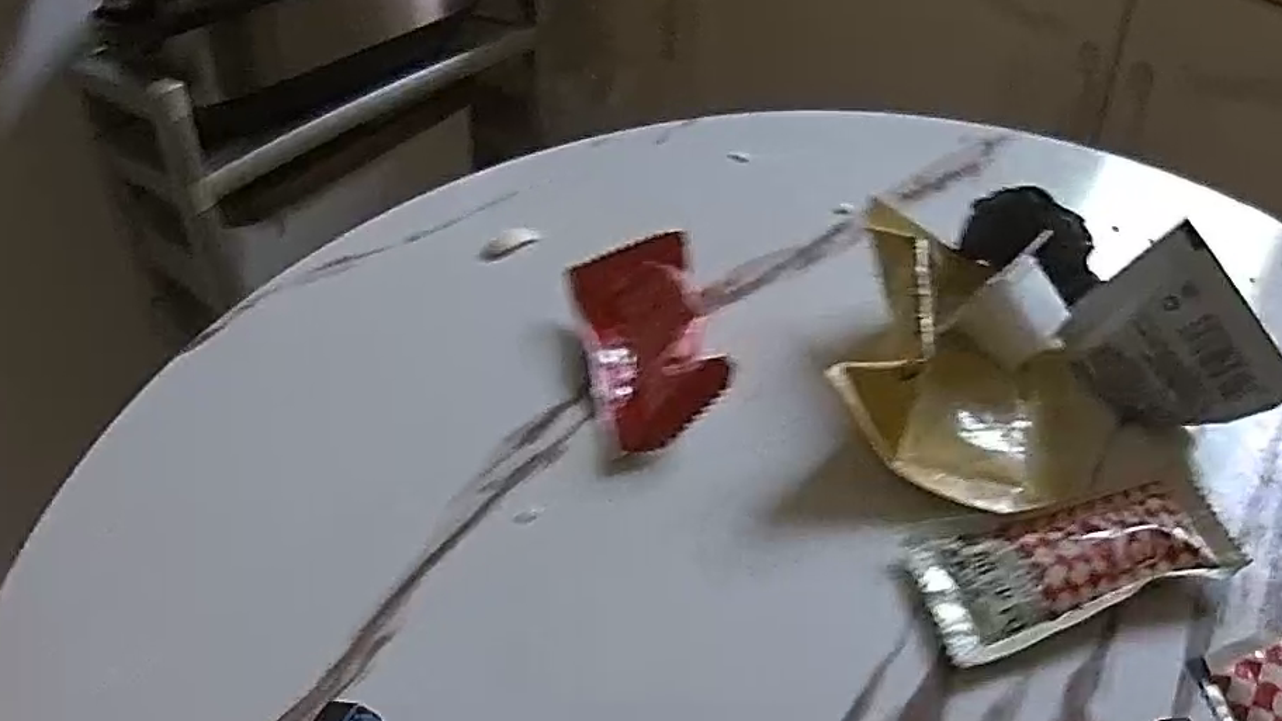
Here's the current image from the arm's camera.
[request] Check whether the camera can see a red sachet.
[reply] Yes.
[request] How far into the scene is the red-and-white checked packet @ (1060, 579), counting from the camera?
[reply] Approximately 0.216 m.
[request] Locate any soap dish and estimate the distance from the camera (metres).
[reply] I can't see the soap dish here.
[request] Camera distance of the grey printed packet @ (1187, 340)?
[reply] Approximately 0.236 m.
